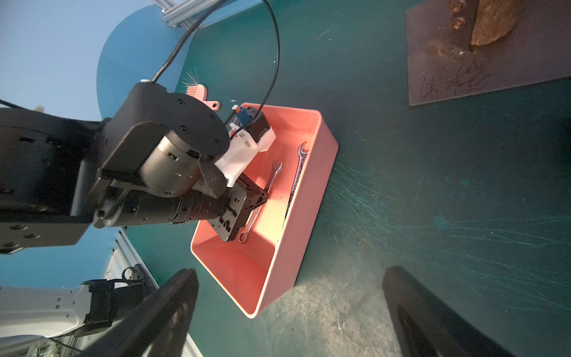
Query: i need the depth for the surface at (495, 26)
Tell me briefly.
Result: Approximately 19.7 cm.
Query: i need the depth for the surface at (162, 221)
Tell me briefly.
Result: Approximately 19.5 cm.
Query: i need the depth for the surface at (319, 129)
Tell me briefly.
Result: Approximately 23.3 cm.
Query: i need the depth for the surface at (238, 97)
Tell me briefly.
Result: Approximately 47.9 cm.
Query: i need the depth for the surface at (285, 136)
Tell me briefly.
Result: Approximately 36.1 cm.
